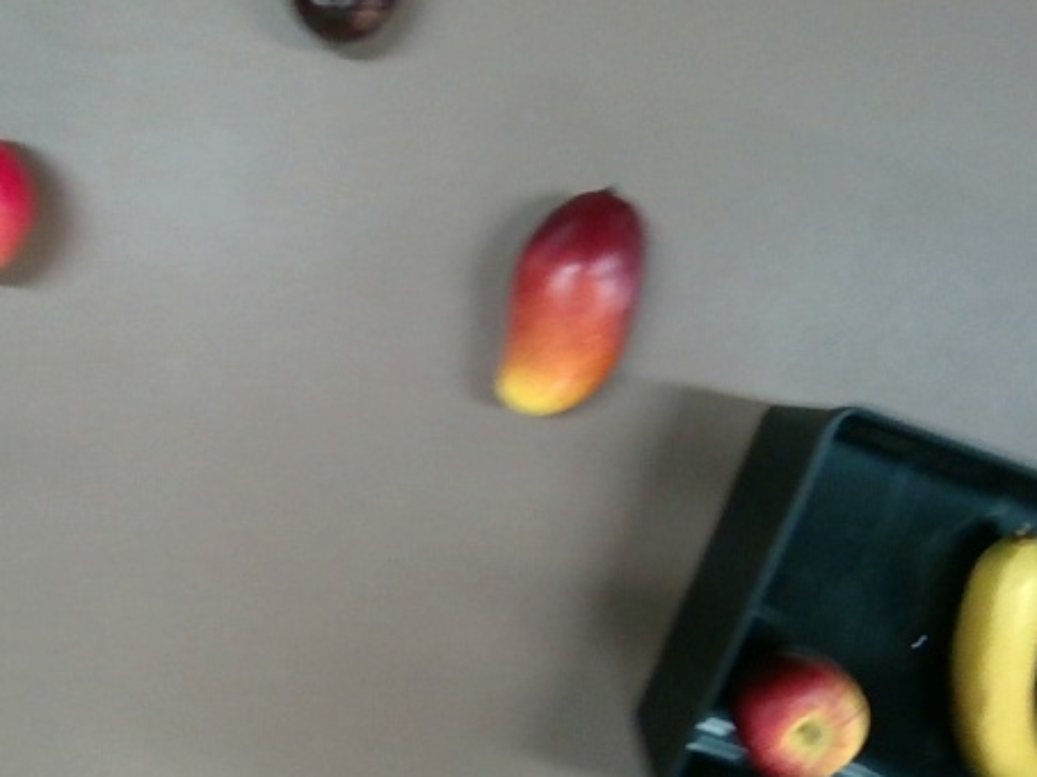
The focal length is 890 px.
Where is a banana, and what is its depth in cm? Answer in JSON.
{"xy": [1015, 677], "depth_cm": 51.1}
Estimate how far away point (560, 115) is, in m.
0.484
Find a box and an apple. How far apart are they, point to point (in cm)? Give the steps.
Box: at (750, 590), depth ≈ 45.3 cm
Apple: at (802, 721), depth ≈ 49.0 cm
Gap across the image ≈ 8.8 cm
Depth gap = 49.0 - 45.3 = 3.7 cm
Total distance = √(gap across the image² + depth gap²) = √(8.8² + 3.7²) = 9.5 cm
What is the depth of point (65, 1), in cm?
47.5
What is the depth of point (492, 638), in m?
0.555
